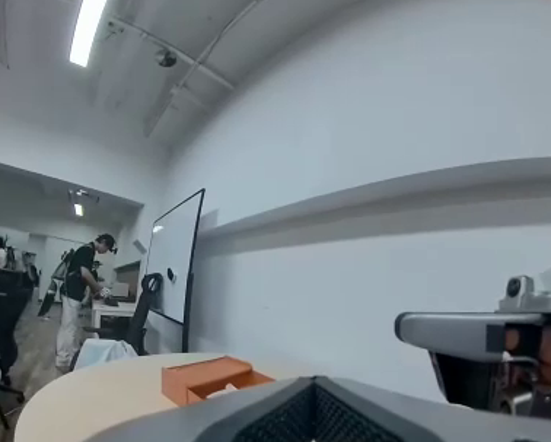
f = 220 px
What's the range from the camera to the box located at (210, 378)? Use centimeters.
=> 50.8
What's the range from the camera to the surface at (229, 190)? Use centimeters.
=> 156.4
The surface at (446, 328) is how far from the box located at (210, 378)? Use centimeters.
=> 61.9
